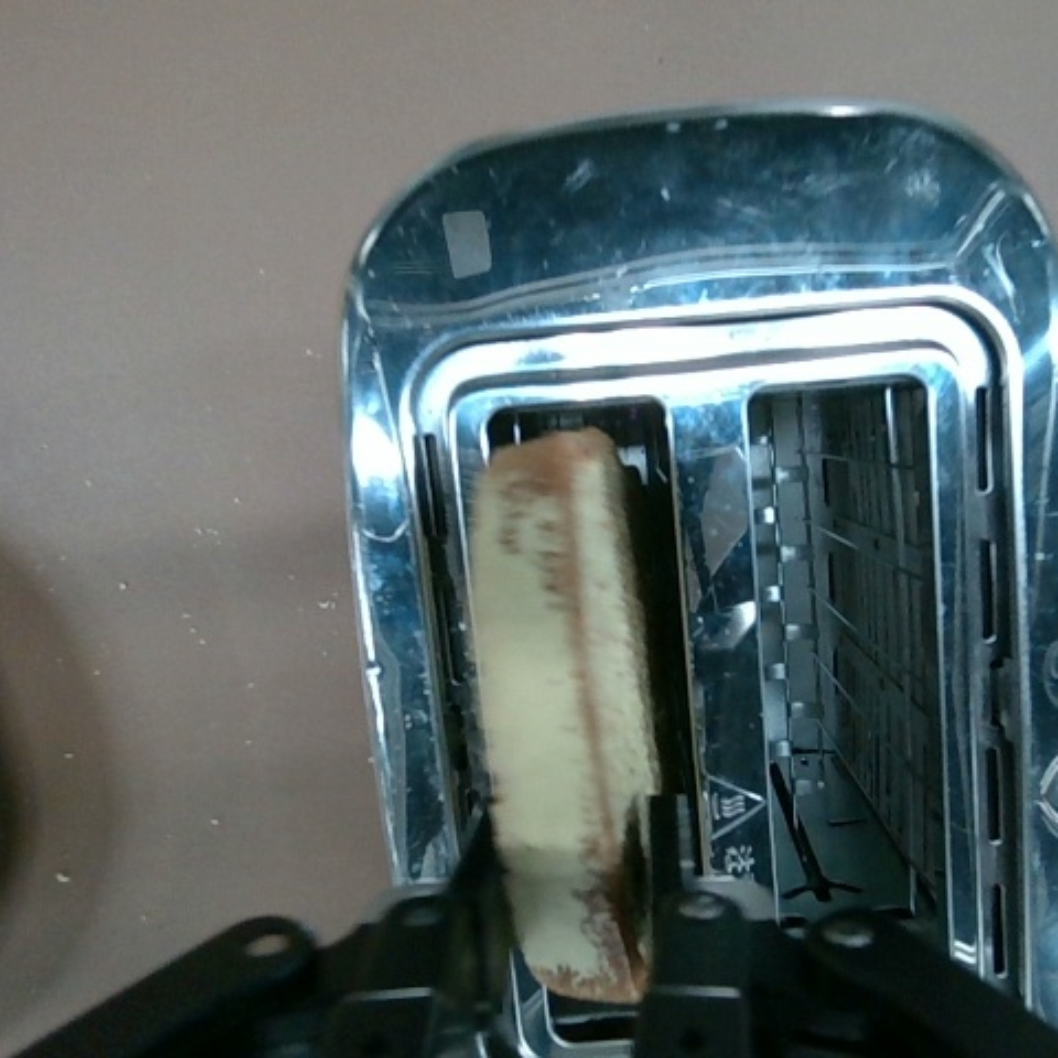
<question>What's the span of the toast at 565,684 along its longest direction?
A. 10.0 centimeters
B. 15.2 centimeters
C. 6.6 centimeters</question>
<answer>A. 10.0 centimeters</answer>
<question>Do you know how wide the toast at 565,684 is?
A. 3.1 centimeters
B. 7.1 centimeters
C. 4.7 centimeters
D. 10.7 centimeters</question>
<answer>A. 3.1 centimeters</answer>
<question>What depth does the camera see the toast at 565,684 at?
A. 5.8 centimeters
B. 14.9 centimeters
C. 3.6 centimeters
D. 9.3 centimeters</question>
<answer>B. 14.9 centimeters</answer>
